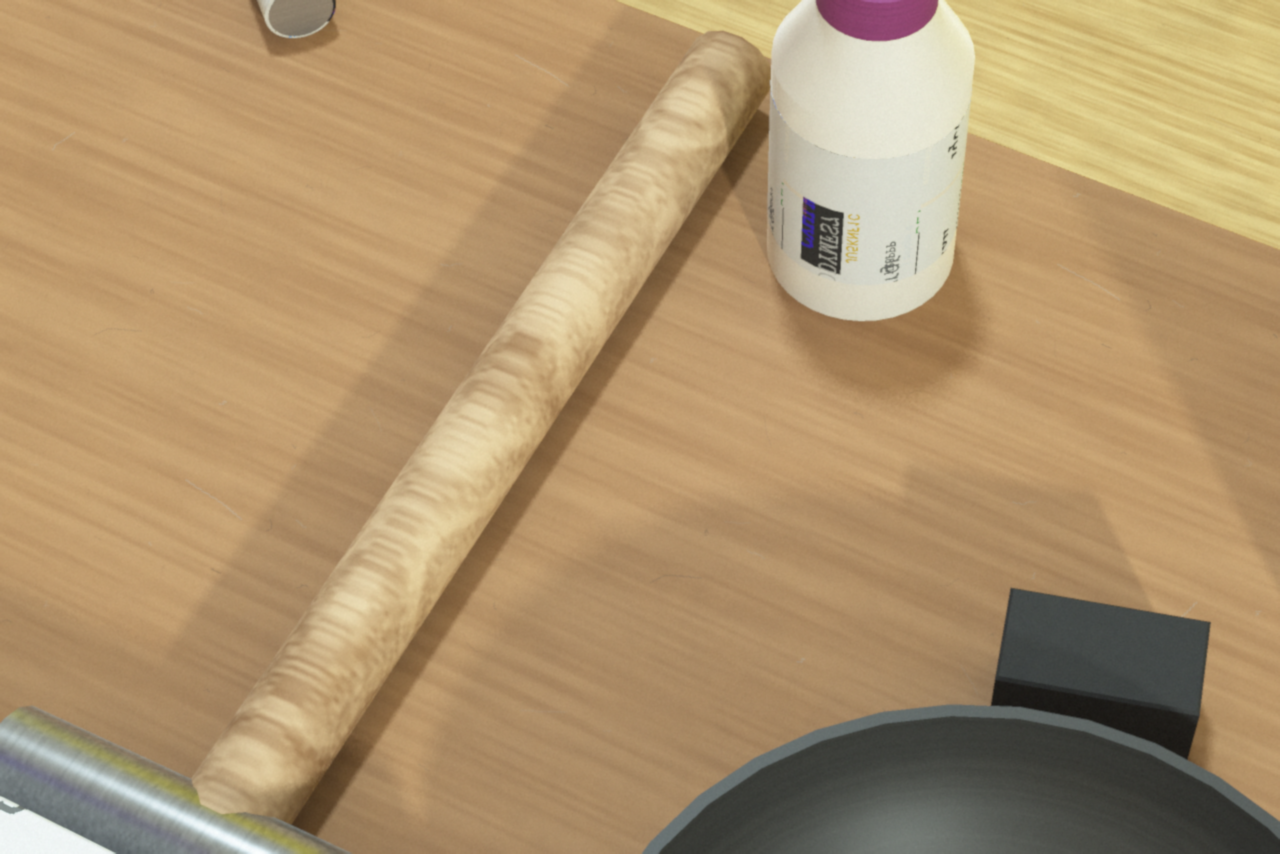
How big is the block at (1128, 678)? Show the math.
Actual size ~ 4.6 cm
Opposite edges: (999, 656), (1202, 691)
Size in the image = sqrt((1202 - 999)**2 + (691 - 656)**2) = 206 px
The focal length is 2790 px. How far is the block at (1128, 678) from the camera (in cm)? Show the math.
Depth = focal length * actual size / size in the image = 2790 * 4.6 / 206 = 62.3 cm
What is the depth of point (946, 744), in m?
0.616
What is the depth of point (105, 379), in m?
0.731
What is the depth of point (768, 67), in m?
0.767
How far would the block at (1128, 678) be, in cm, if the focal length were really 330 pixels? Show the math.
Depth = focal length * actual size / size in the image = 330 * 4.6 / 206 = 7.4 cm
